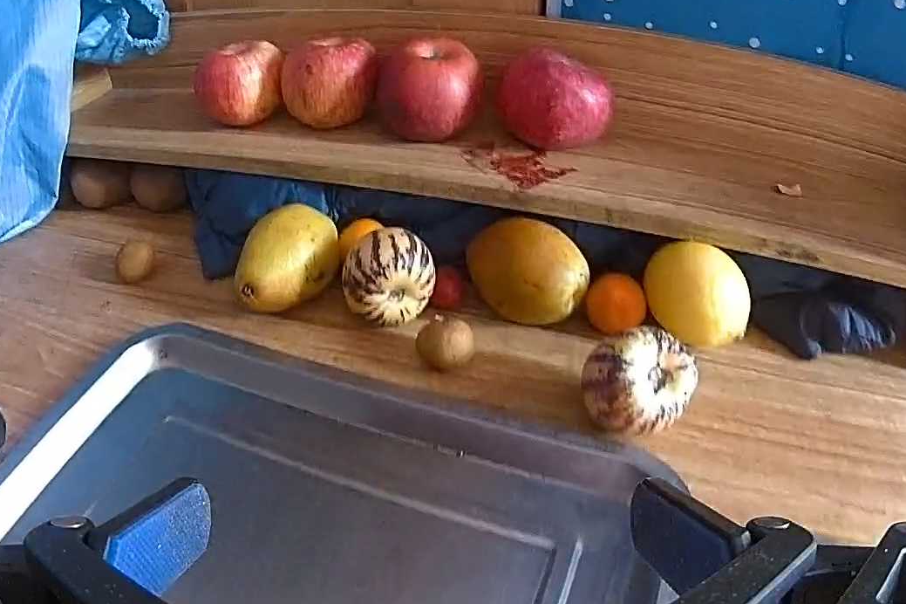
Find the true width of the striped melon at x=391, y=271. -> 4.9 centimeters
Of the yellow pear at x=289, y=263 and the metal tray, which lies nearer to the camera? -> The metal tray
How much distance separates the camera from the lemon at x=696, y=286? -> 31.9 centimeters
